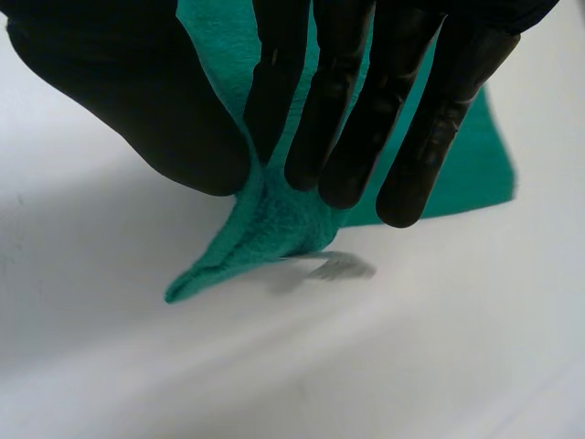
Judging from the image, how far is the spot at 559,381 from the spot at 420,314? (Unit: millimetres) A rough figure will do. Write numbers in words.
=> Two hundred nine millimetres
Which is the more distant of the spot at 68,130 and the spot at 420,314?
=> The spot at 420,314
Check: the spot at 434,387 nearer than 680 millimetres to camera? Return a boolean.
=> True
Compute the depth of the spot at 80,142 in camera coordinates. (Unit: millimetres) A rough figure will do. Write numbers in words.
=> Two hundred twenty-two millimetres
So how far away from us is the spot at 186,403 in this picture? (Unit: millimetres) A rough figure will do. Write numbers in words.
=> Two hundred twenty-seven millimetres
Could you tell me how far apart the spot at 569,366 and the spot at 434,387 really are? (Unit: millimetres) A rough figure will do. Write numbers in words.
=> Two hundred five millimetres
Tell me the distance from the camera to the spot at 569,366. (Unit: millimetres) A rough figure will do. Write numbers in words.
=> Three hundred ninety millimetres
